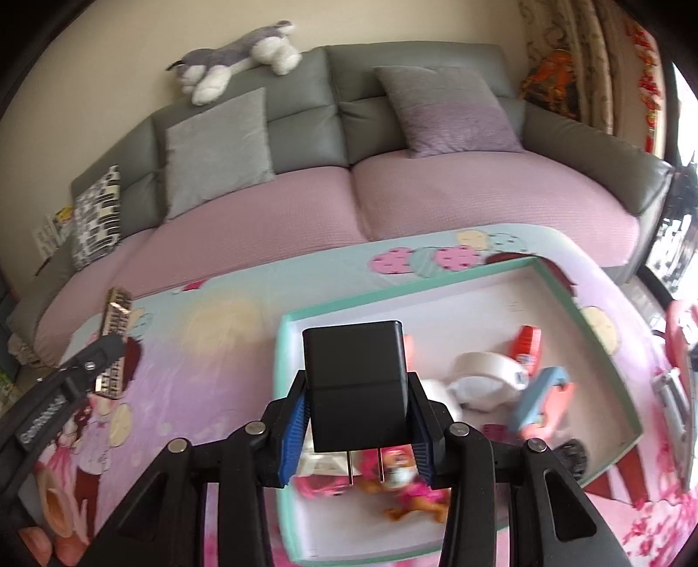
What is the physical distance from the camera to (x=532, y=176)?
501mm

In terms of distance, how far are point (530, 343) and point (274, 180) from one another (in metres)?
0.782

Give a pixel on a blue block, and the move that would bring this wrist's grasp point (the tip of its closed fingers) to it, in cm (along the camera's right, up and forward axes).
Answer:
(538, 399), offset (13.5, -3.1, 2.6)

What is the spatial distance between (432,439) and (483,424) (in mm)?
142

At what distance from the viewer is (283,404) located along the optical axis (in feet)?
0.306

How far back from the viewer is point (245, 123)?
0.663 meters

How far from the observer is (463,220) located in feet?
1.391

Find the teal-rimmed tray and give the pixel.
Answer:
[593, 378]

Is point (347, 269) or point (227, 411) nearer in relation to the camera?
point (227, 411)

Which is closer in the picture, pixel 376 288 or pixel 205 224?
pixel 376 288

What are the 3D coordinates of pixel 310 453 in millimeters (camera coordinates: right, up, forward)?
(-26, -87, 142)

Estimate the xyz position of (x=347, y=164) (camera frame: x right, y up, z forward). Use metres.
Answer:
(-0.021, 0.506, 0.848)

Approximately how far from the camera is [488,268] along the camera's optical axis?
26.2 centimetres

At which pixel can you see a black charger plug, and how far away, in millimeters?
[358, 374], 100 millimeters

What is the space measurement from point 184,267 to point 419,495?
0.553 meters

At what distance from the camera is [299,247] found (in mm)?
445

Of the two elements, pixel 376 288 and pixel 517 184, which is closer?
pixel 376 288

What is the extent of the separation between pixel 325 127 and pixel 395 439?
3.164 feet

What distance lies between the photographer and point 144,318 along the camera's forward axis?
365 millimetres

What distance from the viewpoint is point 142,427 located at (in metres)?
0.226
